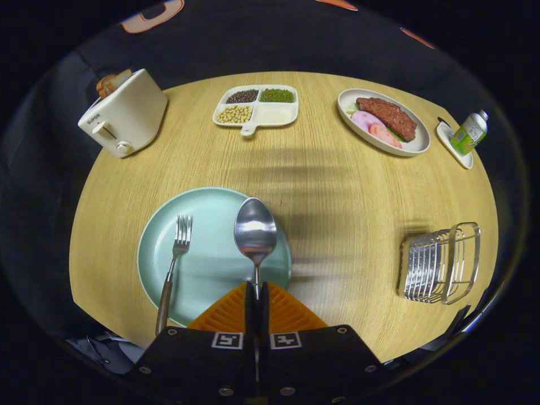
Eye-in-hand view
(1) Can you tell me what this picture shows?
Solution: A fisheye view from a gripper holding a spoon over a wooden table set with a plate, a fork, a toaster, dishes of food, a bottle and a wire rack.
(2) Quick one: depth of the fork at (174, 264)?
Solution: Along the camera's viewing axis, the fork at (174, 264) is 21.4cm out.
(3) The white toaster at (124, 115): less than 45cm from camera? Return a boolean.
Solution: True
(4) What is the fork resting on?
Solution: The fork is resting on the pale green plate.
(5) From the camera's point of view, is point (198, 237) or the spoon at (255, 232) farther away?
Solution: Of the spoon at (255, 232) and point (198, 237), the more remote from the camera is point (198, 237).
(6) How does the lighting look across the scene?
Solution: Bright on the table, dark around the edges.
